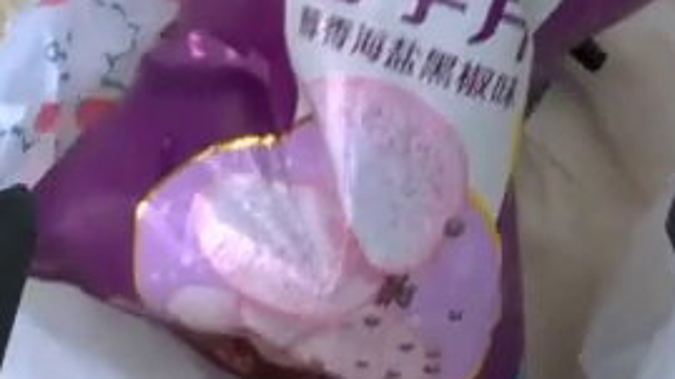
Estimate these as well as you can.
the chip bag at <377, 219> camera range:
0.184 m.
the point at <274, 244> or the point at <51, 51> in front:
The point at <274, 244>.
more distant of the point at <114, 217> / the point at <565, 209>:
The point at <565, 209>.
distance between the chip bag at <377, 219> and the point at <412, 277>:
0.017 m.
the point at <146, 164> camera range:
0.211 m.
the point at <412, 277> range from camera:
0.189 m.
